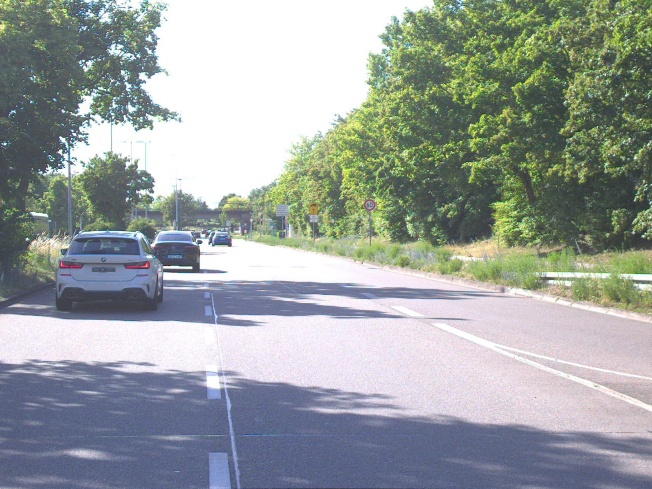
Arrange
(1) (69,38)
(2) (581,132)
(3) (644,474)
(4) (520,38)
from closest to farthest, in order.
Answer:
(3) (644,474)
(1) (69,38)
(2) (581,132)
(4) (520,38)

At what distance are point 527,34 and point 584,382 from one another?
129ft

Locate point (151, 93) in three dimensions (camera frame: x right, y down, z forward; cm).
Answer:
(-559, -482, 4478)

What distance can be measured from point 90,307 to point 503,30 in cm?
2855

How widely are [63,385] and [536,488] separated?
628 cm

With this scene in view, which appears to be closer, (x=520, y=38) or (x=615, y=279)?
(x=615, y=279)

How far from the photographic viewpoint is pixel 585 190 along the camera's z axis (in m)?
47.4

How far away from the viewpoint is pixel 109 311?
24508mm

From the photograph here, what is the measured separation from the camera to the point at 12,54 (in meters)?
32.7

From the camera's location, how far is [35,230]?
34840 millimetres

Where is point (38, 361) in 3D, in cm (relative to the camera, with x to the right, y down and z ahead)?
(-320, 130, 1558)

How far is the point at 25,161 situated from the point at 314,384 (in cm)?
2220

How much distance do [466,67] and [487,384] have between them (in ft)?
133

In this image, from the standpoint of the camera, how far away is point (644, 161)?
37.0 metres

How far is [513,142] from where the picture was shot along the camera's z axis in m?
47.2

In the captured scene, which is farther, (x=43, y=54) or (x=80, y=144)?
(x=80, y=144)

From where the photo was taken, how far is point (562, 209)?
4979 cm

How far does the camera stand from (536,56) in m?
47.4

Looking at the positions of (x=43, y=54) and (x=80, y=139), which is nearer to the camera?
(x=43, y=54)

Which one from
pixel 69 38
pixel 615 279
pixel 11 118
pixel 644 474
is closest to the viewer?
pixel 644 474

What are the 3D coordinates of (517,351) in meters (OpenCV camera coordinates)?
(2.41, 1.33, 17.59)

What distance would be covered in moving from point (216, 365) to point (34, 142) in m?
20.4

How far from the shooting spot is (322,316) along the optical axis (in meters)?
24.1
